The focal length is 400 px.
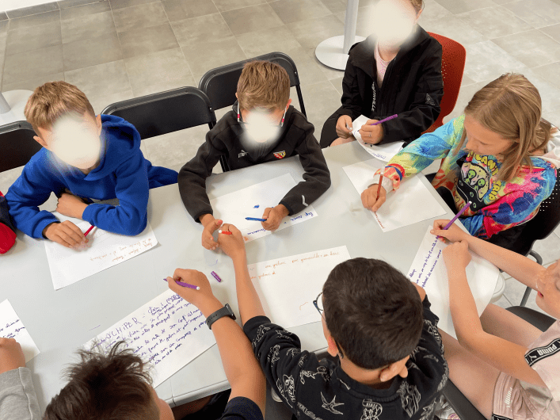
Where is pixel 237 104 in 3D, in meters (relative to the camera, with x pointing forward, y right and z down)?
(1.27, -0.14, -0.34)

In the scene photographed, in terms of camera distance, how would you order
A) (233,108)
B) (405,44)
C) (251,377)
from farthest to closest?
(405,44) → (233,108) → (251,377)

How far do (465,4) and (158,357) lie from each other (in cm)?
399

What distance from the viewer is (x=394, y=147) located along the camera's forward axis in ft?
4.79

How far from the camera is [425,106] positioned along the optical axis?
5.19ft

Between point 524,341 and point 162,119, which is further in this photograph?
point 162,119

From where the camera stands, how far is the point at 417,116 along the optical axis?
1.54 meters

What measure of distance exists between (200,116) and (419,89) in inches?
35.3

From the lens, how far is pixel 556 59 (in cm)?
299

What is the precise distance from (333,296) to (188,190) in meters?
0.68

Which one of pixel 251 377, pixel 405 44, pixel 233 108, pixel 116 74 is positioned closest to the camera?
pixel 251 377

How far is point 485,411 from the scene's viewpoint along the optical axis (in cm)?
100

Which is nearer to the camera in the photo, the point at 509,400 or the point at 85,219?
the point at 509,400

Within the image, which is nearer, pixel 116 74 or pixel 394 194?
pixel 394 194

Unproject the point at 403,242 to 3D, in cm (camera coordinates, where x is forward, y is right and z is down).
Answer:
(113, 35, 9)

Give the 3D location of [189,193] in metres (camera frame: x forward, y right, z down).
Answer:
(1.23, -0.28, -0.05)

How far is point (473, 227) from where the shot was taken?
1.32 meters

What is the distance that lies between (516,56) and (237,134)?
2762 mm

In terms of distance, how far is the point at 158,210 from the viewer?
1.26 meters

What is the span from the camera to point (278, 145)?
139cm

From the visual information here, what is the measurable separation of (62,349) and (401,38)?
4.98 ft

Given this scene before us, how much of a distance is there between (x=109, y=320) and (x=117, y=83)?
2542 mm

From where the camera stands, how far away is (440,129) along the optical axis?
1387 millimetres
